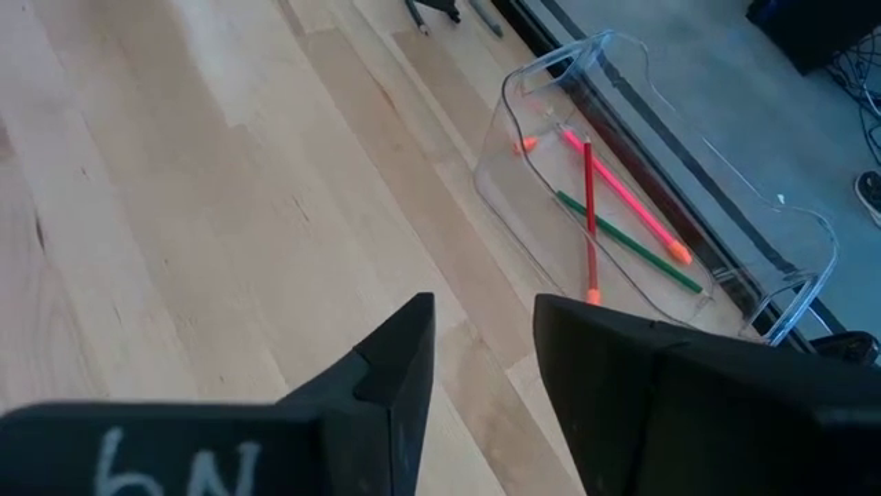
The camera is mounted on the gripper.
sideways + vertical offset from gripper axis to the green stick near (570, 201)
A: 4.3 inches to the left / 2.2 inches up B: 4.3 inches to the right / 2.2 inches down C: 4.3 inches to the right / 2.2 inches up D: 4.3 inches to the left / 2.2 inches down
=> B
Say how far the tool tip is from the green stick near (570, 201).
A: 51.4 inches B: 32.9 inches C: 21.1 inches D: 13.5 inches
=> D
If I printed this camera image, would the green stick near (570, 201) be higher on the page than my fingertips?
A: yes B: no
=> A
